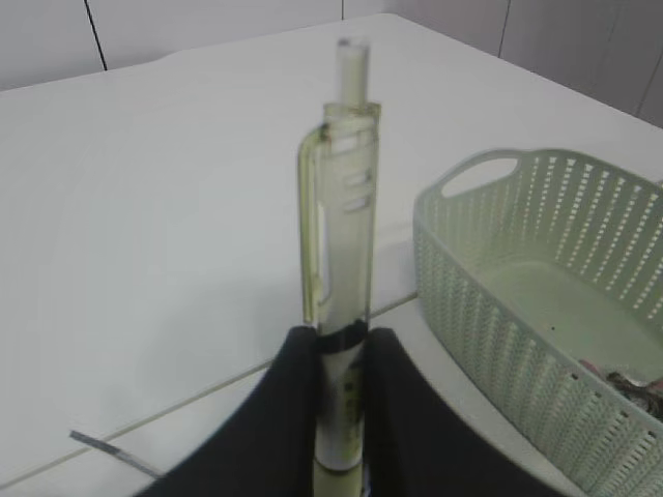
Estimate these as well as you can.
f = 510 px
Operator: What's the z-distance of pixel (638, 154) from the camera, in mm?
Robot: Roughly 541mm
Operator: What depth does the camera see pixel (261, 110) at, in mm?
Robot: Roughly 625mm
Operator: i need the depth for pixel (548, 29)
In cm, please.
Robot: Roughly 119.5cm
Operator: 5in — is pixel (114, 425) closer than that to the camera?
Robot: No
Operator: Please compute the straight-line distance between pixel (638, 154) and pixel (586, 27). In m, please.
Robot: Roughly 0.890m
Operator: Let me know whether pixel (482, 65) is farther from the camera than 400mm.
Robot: Yes
